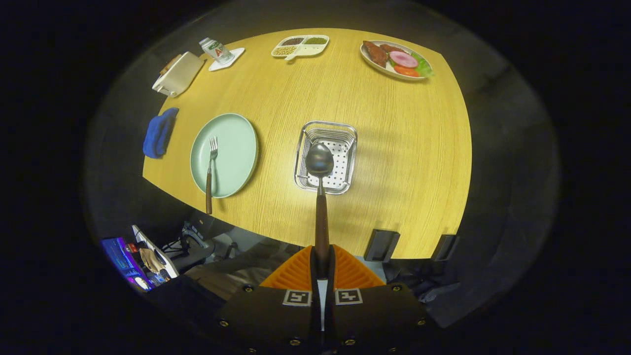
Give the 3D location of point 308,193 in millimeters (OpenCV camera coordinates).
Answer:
(-21, 21, 312)

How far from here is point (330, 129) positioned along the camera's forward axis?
0.25 metres

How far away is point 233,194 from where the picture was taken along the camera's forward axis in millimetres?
305

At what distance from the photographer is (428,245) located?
27.9cm

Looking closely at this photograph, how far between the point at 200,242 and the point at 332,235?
1.59m

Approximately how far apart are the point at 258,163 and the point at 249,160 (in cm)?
2.2

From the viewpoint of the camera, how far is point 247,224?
332mm

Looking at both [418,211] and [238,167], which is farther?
[238,167]

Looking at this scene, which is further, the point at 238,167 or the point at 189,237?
the point at 189,237

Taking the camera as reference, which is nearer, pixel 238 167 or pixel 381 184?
pixel 381 184

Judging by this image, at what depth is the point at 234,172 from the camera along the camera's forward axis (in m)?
0.33

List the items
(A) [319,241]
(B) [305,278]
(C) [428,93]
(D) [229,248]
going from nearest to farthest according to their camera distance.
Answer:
(B) [305,278] < (A) [319,241] < (C) [428,93] < (D) [229,248]

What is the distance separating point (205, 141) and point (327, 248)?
412mm

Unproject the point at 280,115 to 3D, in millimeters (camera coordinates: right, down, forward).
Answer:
(-87, -172, 318)

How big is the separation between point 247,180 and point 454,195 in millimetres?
450

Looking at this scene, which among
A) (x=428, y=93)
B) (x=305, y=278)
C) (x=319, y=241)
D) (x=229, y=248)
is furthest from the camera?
(x=229, y=248)

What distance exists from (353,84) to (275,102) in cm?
18.7

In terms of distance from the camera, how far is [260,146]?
324 mm

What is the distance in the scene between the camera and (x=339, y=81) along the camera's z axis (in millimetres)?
301

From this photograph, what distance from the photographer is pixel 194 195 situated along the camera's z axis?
35.2 cm

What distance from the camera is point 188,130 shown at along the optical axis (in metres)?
0.35

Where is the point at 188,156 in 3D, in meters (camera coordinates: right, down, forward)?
(-0.389, -0.093, 0.354)

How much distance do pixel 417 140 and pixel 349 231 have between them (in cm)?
25.6
